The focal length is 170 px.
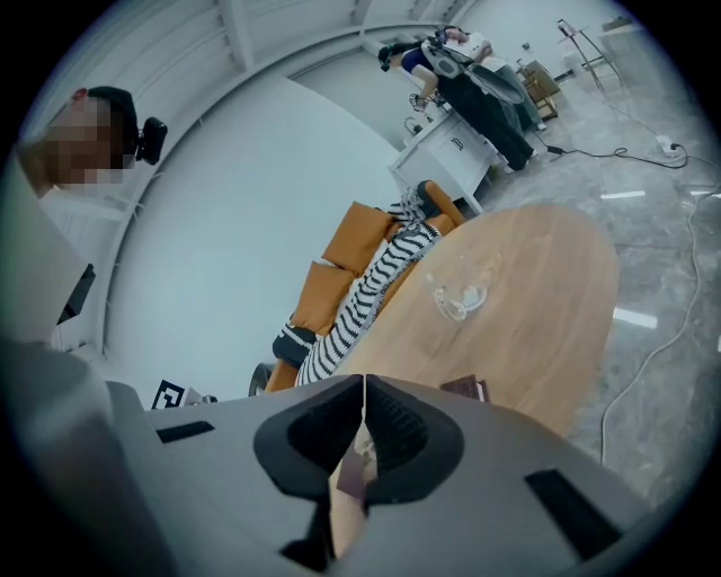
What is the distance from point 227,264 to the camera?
1279mm

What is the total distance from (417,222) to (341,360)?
38.38 inches

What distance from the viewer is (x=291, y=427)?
53 millimetres

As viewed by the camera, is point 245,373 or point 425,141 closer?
point 425,141

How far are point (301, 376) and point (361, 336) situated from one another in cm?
58.8

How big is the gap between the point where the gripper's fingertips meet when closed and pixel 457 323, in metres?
0.260

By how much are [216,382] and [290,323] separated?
46.64 inches

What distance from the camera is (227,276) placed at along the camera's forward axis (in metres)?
1.291

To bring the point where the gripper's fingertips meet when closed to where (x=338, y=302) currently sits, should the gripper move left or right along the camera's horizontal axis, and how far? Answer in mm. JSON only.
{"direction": "left", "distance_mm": 162}

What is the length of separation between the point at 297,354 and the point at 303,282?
0.635 metres

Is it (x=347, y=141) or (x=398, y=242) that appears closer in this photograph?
(x=398, y=242)

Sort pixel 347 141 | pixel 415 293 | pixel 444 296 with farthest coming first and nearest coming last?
pixel 347 141
pixel 415 293
pixel 444 296

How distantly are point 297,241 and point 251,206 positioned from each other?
0.542m

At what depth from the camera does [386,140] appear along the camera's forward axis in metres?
1.516

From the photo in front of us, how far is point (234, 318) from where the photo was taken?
134.7cm

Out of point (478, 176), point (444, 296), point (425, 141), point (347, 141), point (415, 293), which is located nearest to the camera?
point (444, 296)

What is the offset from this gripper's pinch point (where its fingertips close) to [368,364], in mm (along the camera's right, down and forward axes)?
(24, 148, 329)

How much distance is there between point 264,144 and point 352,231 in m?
1.271

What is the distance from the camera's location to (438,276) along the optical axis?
43.1 centimetres

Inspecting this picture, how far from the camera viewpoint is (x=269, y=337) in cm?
144.1

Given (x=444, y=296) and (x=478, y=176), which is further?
(x=478, y=176)

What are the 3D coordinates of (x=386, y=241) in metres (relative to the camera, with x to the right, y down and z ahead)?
(0.189, -0.369, 1.278)

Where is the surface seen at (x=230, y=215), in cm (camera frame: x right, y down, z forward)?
(-118.0, -66.1, 123.3)

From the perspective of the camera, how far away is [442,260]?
46.4cm

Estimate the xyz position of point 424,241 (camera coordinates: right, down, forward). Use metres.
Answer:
(0.344, -0.267, 0.901)

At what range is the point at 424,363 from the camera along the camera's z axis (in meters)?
0.295

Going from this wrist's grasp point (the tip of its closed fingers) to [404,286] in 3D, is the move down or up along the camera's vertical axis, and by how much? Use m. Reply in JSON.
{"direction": "up", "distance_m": 0.062}
